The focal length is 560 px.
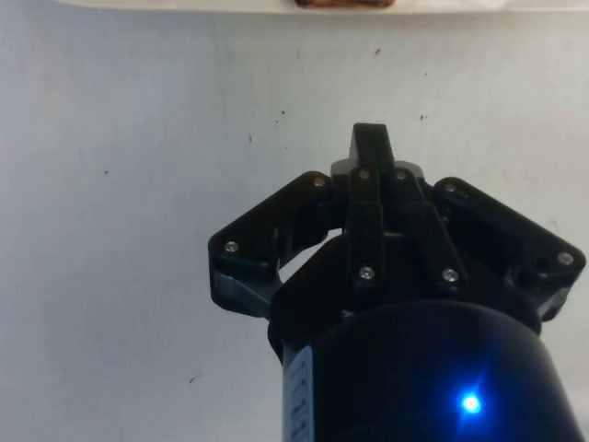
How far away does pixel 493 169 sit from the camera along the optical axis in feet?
1.419

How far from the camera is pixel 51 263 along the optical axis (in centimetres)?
48.4

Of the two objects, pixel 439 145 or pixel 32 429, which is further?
pixel 32 429

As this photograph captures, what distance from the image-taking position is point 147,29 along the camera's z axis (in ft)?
1.270

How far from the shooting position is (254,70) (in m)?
0.399

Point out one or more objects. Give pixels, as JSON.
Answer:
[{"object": "handle", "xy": [342, 5]}]

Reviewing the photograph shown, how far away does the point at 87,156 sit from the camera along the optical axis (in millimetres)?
434

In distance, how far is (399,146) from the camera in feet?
1.395

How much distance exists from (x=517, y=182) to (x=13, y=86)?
0.384 meters

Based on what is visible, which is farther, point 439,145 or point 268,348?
point 268,348

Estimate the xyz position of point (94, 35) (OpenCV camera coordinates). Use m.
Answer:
(-0.139, -0.135, 0.390)

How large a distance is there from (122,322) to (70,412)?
0.137 meters

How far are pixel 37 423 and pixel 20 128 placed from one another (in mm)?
324

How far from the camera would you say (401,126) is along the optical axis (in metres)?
0.417

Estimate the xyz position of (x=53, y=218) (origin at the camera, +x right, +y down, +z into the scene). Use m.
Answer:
(-0.198, -0.010, 0.462)

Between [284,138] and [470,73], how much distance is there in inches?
5.52

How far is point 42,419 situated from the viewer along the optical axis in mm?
580

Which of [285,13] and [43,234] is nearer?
[285,13]
